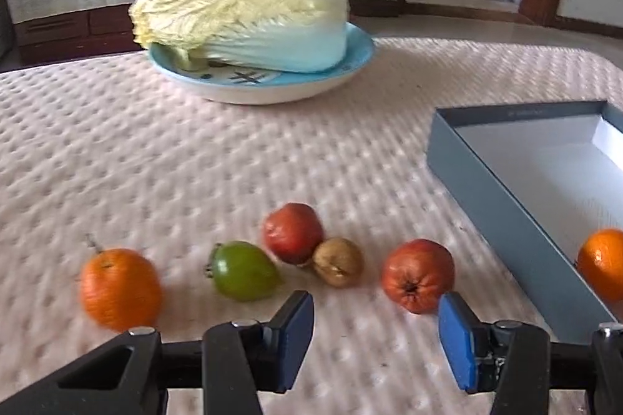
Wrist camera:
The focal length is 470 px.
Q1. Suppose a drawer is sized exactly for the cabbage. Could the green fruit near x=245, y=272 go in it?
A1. Yes

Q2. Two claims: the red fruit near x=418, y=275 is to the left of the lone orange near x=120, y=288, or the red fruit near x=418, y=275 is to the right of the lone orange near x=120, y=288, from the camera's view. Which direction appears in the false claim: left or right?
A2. Left

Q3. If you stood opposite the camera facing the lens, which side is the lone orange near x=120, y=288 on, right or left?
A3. Right

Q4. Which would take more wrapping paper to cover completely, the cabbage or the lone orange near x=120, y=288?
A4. The cabbage

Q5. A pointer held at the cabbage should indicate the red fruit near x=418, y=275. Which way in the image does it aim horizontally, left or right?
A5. Right

